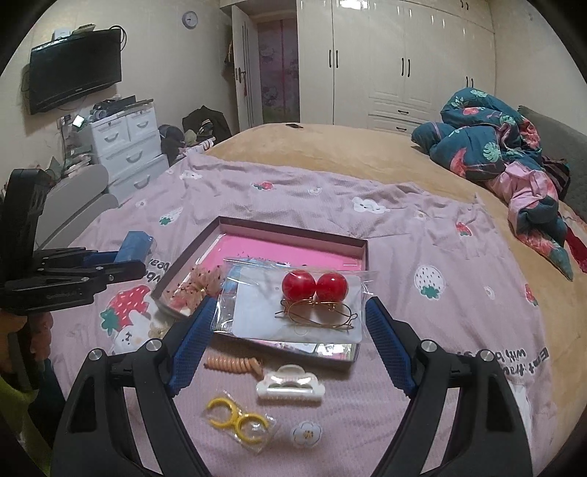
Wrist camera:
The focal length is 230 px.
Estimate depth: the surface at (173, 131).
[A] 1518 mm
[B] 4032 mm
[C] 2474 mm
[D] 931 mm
[A] 1518 mm
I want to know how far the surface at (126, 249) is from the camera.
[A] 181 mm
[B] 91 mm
[A] 181 mm
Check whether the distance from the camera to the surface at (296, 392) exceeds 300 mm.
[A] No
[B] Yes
[A] No
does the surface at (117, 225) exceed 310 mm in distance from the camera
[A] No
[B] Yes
[B] Yes
